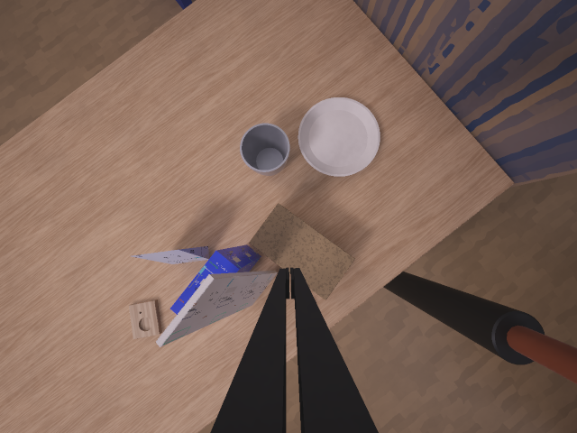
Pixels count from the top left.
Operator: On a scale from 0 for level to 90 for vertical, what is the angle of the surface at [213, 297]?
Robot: Roughly 78 deg.
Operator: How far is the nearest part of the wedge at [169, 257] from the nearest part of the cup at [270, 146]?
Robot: Roughly 16.1 centimetres.
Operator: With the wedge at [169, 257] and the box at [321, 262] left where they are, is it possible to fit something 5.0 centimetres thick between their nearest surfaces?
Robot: Yes.
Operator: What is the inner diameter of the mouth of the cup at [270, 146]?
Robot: Roughly 7.6 centimetres.
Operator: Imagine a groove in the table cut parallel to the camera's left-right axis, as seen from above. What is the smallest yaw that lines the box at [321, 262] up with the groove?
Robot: Roughly 36 deg.
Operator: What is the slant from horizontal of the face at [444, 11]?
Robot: Roughly 90 deg.
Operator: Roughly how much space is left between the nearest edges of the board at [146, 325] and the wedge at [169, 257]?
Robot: Roughly 7.1 centimetres.
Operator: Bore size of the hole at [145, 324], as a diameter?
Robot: Roughly 2.5 centimetres.
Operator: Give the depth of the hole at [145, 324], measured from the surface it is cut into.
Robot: Roughly 0.6 centimetres.
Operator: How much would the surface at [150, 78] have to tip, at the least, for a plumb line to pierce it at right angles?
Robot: Roughly 0 deg.
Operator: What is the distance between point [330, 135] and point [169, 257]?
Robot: Roughly 36.2 centimetres.
